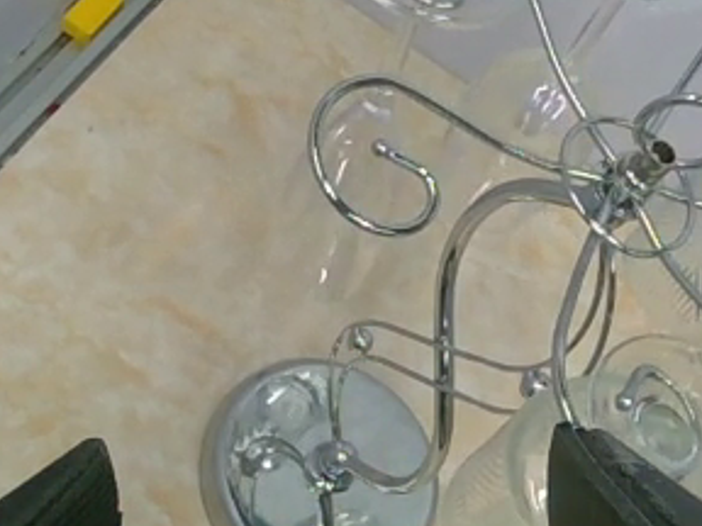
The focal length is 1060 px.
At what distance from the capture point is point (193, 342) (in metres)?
0.64

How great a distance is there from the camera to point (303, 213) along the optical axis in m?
0.73

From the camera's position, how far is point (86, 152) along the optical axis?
2.247ft

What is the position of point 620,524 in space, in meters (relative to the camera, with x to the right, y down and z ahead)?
(0.028, 0.028, 0.110)

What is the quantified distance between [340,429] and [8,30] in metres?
0.35

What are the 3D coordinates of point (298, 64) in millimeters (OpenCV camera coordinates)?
(-39, -147, 796)

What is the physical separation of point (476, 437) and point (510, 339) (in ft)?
0.28

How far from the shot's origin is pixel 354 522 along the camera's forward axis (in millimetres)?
605

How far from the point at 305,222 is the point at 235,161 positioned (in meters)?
0.06

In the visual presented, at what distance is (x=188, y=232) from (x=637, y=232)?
365 mm

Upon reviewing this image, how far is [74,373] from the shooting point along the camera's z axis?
60.5 centimetres

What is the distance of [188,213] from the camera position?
69.0cm

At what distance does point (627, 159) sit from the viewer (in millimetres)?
372

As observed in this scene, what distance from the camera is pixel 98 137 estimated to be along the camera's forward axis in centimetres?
69.3

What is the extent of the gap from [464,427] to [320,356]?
0.11 metres

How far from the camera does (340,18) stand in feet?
2.75

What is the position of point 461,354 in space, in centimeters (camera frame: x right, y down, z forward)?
(7.4, 6.2, 70.1)
